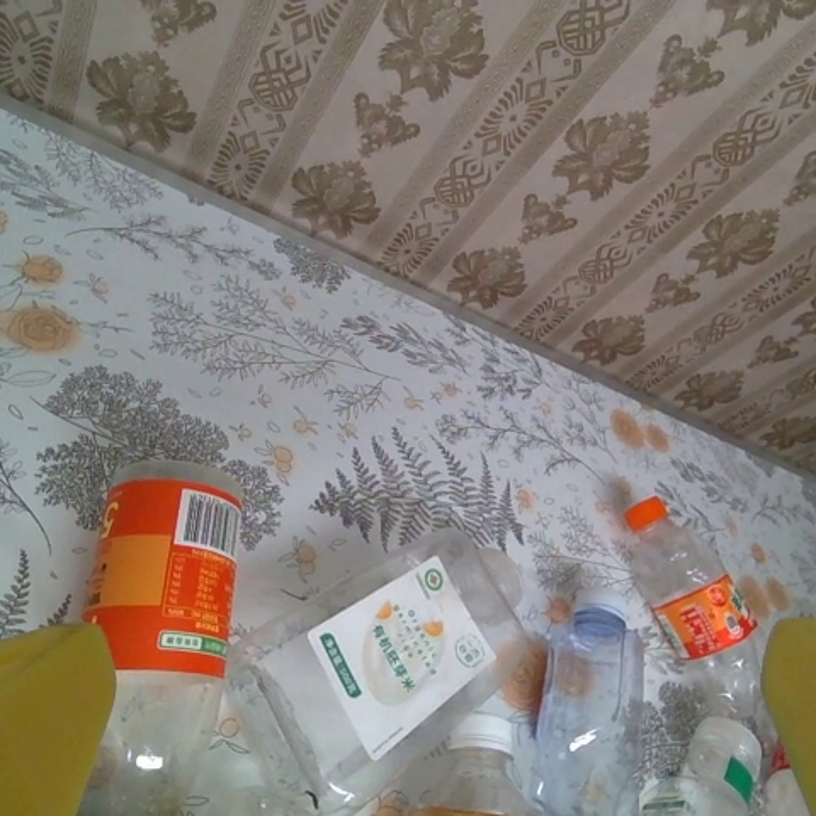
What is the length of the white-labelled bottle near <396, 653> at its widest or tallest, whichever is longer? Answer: ~14.2 cm.
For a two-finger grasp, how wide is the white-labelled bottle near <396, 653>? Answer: ~8.3 cm.
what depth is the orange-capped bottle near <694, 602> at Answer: ~45.7 cm.
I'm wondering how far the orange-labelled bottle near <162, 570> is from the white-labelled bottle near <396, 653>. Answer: ~11.3 cm.
